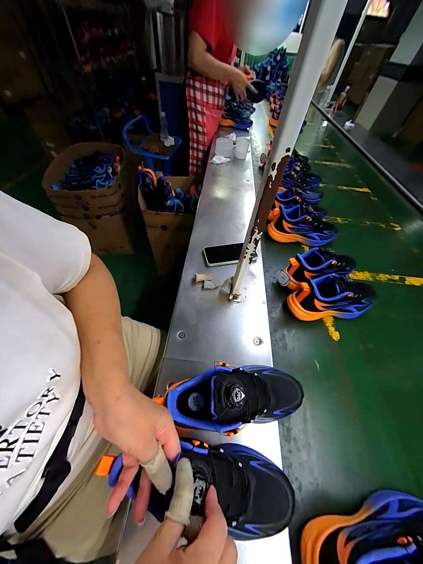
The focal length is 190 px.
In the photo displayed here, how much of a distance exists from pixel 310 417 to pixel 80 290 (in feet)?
1.56

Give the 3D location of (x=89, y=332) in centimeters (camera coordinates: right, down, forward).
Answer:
(-15.4, 6.4, 23.5)

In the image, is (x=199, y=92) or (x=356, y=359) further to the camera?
(x=199, y=92)

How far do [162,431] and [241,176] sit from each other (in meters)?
0.99

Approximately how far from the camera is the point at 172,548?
164mm

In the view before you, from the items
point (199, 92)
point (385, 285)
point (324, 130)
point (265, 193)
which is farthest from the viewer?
point (324, 130)

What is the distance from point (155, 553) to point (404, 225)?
1178 mm

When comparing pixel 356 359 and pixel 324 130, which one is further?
pixel 324 130

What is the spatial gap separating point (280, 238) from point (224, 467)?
2.039 feet

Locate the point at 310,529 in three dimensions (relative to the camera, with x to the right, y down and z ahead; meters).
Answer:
(0.145, 0.363, 0.274)

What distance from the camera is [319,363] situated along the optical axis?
436mm

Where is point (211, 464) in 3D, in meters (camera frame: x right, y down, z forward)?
(0.001, 0.233, 0.238)

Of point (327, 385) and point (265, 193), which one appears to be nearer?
point (265, 193)

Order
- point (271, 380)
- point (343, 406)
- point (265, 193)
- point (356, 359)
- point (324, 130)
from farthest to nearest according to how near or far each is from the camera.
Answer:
point (324, 130), point (356, 359), point (343, 406), point (271, 380), point (265, 193)

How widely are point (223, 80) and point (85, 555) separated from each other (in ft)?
5.75

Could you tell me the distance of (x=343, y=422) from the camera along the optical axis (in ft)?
1.23

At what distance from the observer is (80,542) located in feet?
0.91

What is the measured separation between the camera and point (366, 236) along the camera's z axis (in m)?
0.74

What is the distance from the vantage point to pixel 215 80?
3.276 feet

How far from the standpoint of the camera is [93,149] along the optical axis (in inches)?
56.09

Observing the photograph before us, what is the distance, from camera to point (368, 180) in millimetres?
998

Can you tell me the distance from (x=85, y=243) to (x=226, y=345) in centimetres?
32.8

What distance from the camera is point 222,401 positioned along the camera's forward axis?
0.26 metres
